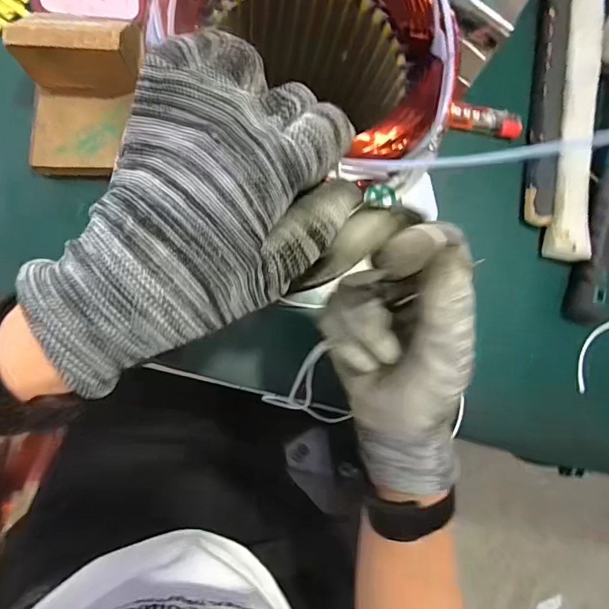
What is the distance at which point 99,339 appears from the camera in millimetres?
149

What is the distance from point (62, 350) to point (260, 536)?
1.193 ft

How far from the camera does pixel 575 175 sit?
36.9 cm

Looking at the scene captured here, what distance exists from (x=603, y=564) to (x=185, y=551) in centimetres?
120.7

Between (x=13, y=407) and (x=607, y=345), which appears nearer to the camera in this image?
(x=13, y=407)

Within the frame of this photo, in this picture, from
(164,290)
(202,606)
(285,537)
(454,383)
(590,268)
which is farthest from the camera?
(285,537)

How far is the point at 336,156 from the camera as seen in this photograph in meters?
0.163

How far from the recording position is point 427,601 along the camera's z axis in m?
0.300

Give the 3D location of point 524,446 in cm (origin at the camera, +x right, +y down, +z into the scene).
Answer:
(18.7, 12.0, 37.5)

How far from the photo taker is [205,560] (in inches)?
14.18

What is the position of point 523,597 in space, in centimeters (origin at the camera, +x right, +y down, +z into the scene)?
(52.8, 70.9, 108.3)

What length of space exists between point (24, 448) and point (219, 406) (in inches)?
9.82

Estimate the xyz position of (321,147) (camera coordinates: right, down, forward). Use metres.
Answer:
(0.006, -0.059, 0.156)

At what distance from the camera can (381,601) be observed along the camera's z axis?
1.025 ft

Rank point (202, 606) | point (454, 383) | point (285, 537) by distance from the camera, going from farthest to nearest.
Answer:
point (285, 537) → point (202, 606) → point (454, 383)

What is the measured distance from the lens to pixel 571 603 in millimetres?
1118

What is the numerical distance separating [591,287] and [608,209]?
0.068m

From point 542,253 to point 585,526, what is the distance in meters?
1.043

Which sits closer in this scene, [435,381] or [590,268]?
[435,381]

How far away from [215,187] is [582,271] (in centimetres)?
34.7

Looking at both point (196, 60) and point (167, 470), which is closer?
point (196, 60)

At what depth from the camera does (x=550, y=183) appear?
1.211ft

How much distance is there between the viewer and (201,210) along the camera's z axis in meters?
0.146
